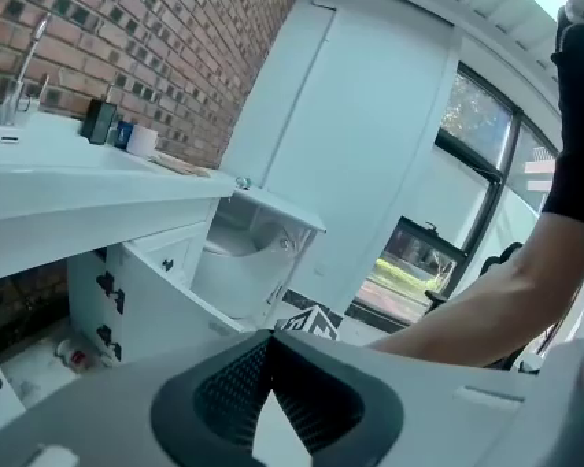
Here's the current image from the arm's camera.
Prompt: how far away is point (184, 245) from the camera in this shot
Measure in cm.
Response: The depth is 55.1 centimeters.

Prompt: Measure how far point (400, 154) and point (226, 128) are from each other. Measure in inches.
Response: About 49.5 inches, straight-line.

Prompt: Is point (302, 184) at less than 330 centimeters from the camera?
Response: Yes.

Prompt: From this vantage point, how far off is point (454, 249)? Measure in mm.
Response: Its depth is about 1719 millimeters.

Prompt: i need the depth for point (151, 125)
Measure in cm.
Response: Close to 71.5 centimeters.

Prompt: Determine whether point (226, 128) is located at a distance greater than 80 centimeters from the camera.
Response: Yes.

